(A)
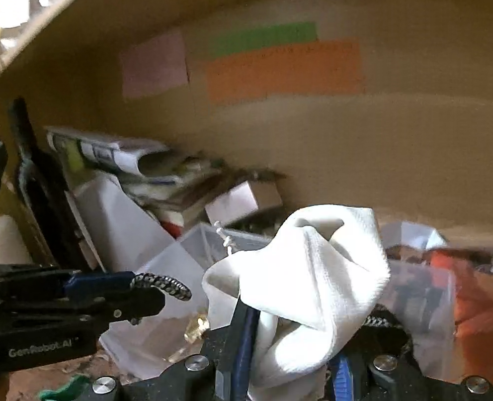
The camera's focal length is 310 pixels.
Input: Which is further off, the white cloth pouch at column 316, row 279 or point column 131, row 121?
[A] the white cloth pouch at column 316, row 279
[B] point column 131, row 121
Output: B
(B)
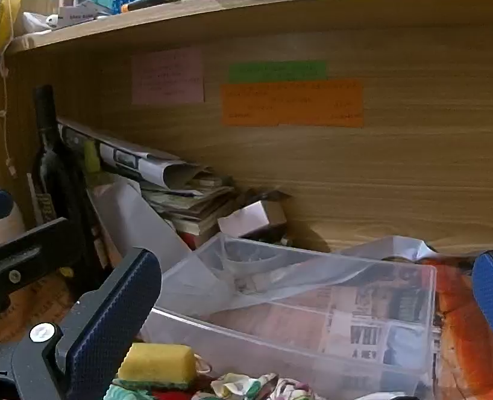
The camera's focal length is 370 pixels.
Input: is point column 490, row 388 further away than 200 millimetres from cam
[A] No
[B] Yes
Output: B
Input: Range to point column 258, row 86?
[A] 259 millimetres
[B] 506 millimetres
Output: B
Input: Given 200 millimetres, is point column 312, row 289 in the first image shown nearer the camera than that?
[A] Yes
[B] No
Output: A
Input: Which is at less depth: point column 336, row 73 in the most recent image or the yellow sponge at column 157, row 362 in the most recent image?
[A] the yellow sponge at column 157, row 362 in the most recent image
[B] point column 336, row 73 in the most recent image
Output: A
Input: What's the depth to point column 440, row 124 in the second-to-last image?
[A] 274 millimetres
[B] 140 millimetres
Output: A
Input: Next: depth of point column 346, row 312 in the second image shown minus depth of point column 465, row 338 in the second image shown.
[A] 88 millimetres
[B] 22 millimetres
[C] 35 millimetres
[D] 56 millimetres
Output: A
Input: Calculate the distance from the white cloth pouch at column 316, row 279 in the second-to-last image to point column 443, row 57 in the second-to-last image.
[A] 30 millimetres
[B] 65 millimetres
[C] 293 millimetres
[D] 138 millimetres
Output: C
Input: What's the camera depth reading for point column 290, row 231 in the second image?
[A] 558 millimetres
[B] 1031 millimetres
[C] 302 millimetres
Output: A
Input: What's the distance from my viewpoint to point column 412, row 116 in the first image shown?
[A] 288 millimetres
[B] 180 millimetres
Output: A
